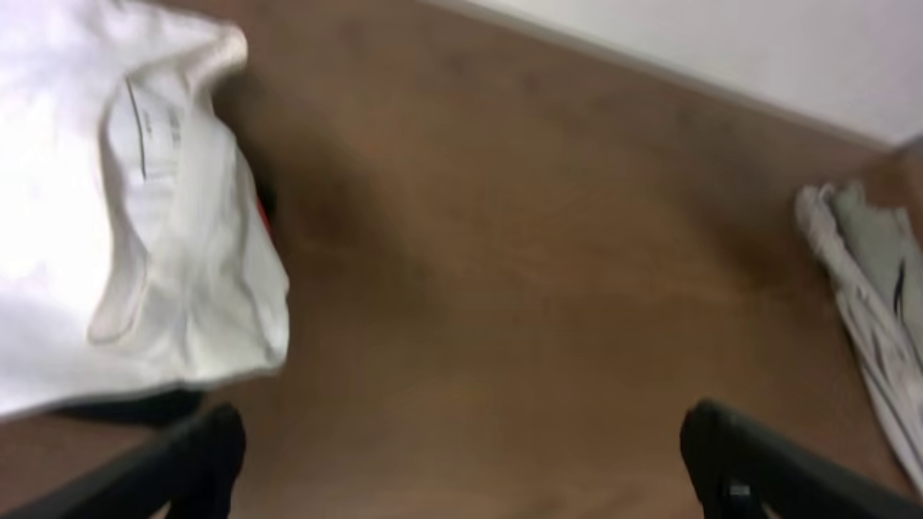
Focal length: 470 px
Ignoring left-right and up-down, how far ahead of the fingers along the gripper's pointing direction is the white garment seen at (146, 281) (mm)? Roughly is fine.
Answer:
Still 121 mm.
Operator question: is the white garment seen at (146, 281) on the right of the gripper?
Answer:
No
